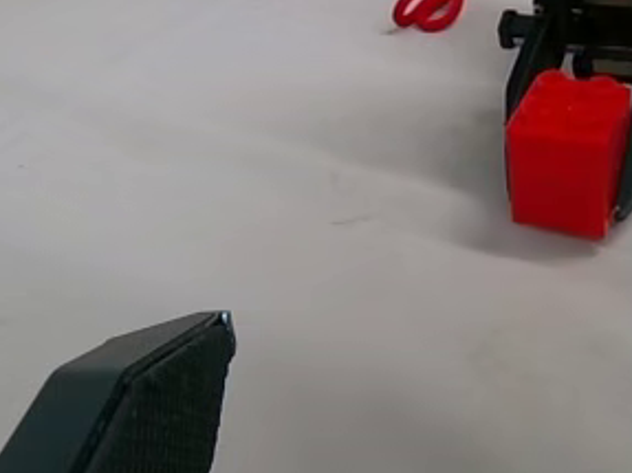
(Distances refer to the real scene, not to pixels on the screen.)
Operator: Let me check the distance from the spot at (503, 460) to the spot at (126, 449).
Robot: They're about 14.6 centimetres apart.
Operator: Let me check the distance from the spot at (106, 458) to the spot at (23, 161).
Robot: They're about 32.5 centimetres apart.
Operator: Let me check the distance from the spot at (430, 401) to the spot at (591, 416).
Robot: They're about 4.1 centimetres apart.
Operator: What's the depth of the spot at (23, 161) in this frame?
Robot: Around 37.5 centimetres.
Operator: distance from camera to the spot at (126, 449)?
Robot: Approximately 7.3 centimetres.
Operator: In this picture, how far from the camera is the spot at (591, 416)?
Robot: Its depth is about 20.8 centimetres.
